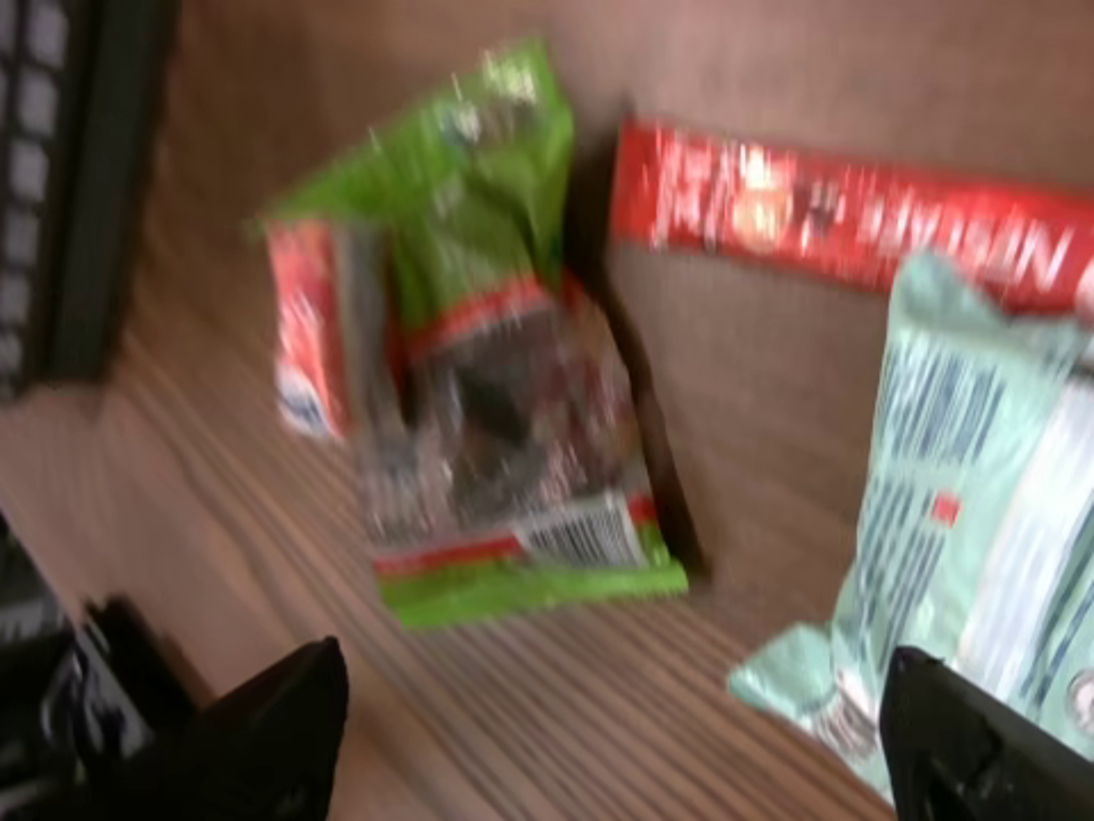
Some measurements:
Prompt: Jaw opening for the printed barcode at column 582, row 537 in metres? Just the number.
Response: 0.018

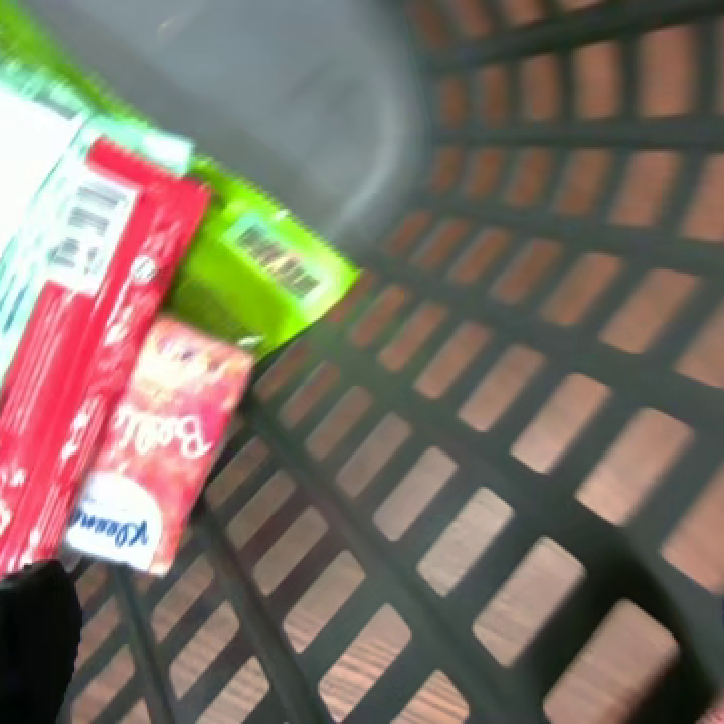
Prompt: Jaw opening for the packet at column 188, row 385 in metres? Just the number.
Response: 0.030

